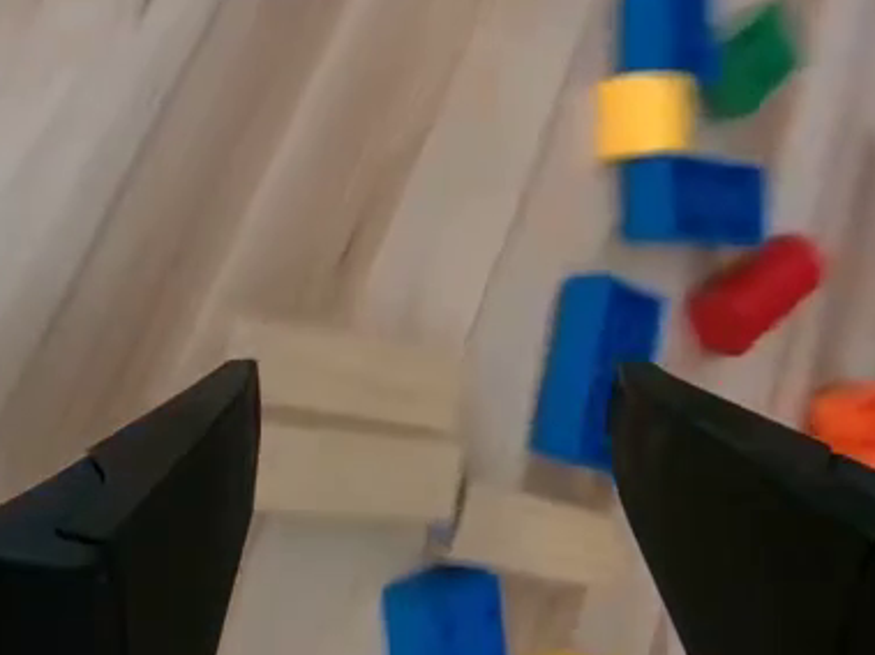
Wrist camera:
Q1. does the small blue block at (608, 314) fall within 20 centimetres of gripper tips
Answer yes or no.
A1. Yes.

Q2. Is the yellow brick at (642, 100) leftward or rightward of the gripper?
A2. Right.

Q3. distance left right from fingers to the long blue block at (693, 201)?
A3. Right: 11.3 centimetres.

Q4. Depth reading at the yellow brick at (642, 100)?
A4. 27.5 centimetres.

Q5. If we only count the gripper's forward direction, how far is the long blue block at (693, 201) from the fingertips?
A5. 17.2 centimetres.

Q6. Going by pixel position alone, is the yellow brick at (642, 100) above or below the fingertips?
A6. Above.

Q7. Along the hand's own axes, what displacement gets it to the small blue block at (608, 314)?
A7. Right: 7.3 centimetres / down: 4.6 centimetres / forward: 13.6 centimetres.

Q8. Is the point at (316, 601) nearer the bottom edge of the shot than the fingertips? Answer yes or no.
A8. Yes.

